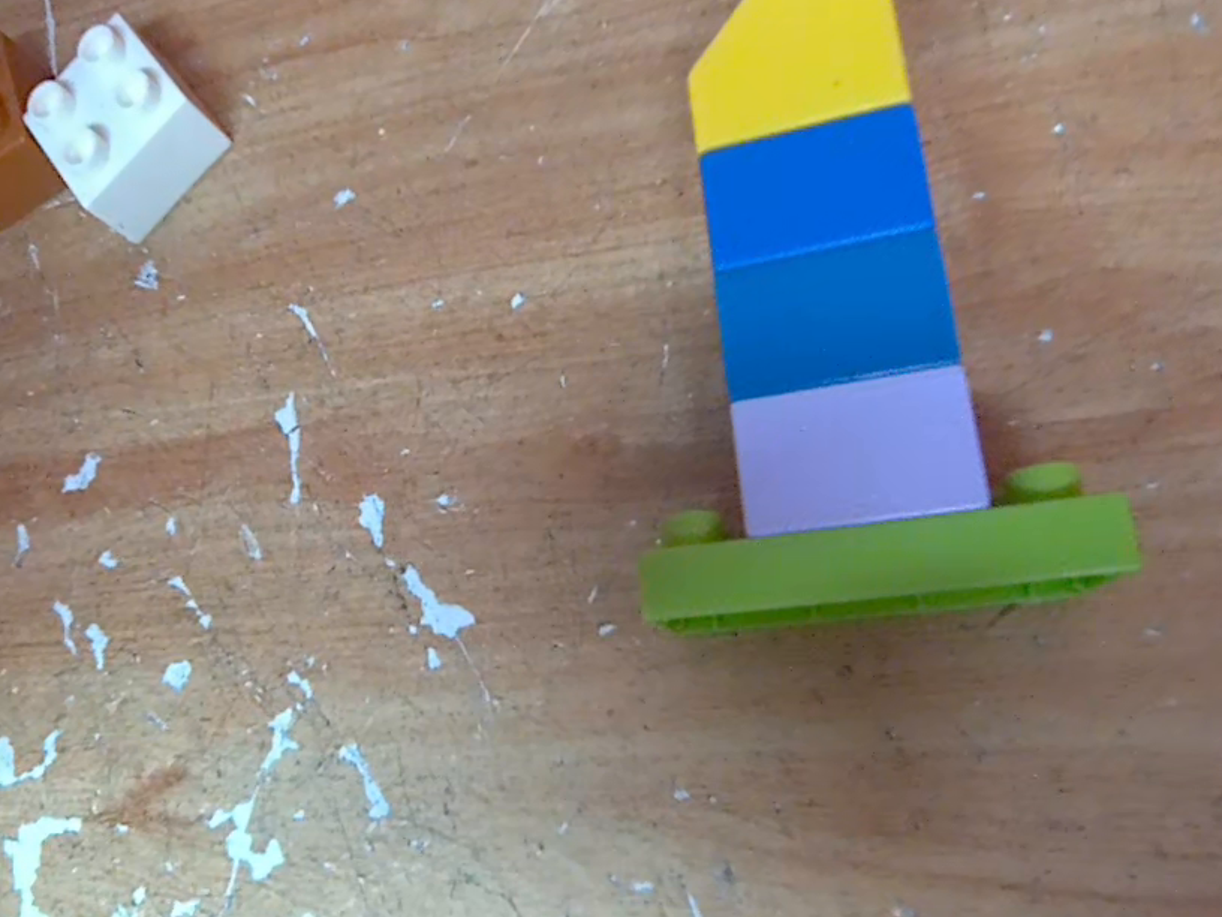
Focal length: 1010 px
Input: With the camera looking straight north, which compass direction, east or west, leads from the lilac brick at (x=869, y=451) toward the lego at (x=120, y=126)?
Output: west
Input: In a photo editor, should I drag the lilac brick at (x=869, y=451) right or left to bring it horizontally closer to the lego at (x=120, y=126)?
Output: left
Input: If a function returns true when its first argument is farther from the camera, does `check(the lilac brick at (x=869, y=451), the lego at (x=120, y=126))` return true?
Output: no
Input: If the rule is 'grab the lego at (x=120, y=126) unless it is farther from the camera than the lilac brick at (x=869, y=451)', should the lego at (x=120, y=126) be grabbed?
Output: no
